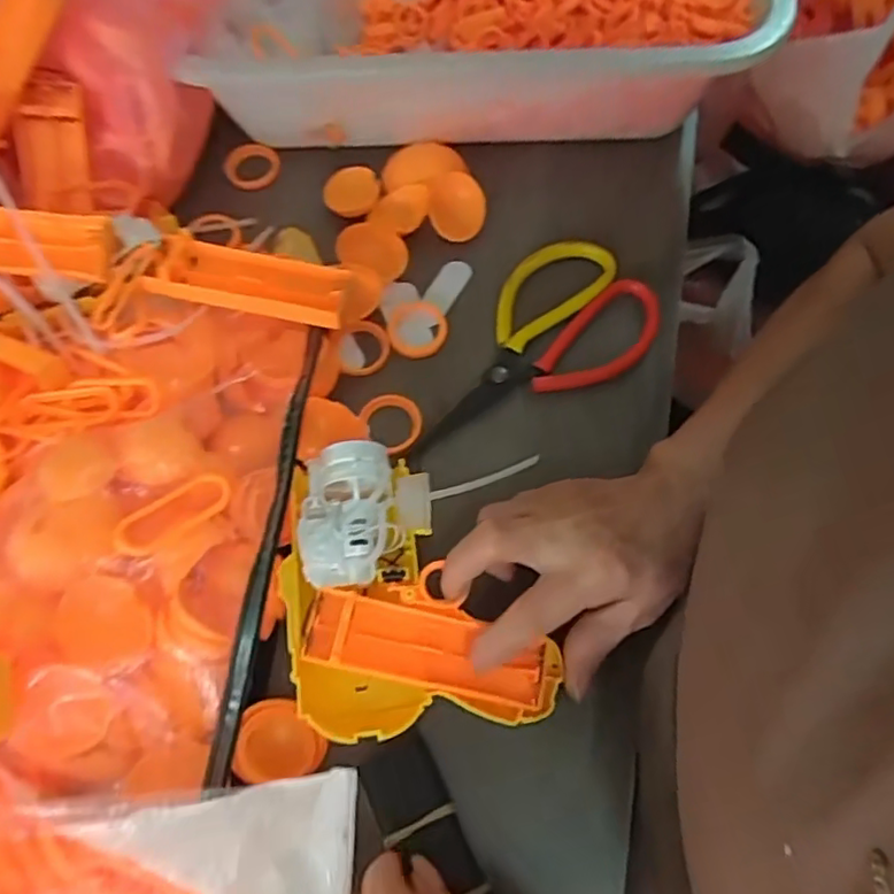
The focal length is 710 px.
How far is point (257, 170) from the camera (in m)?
0.47
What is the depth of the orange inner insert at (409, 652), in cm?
32.8
